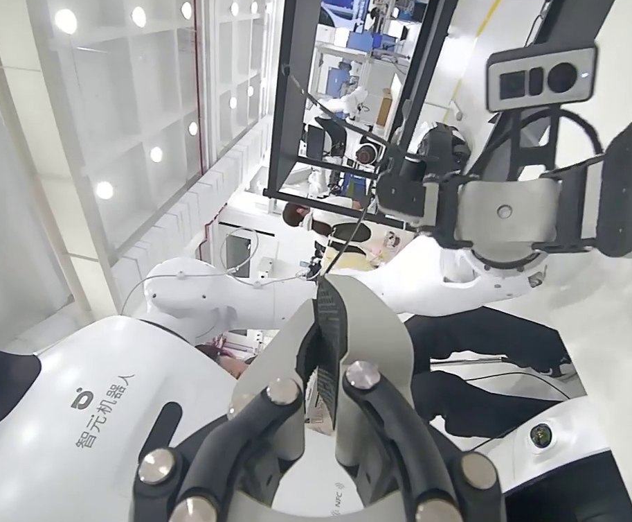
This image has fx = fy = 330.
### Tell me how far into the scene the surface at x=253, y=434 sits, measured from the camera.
about 7 cm

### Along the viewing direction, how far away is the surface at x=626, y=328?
about 26 cm

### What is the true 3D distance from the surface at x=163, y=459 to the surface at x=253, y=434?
about 2 cm

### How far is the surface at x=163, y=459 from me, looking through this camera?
about 7 cm

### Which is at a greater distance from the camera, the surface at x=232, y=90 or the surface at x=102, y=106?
the surface at x=232, y=90

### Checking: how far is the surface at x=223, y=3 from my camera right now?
about 382 cm

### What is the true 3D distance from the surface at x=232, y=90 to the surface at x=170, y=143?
about 132 cm

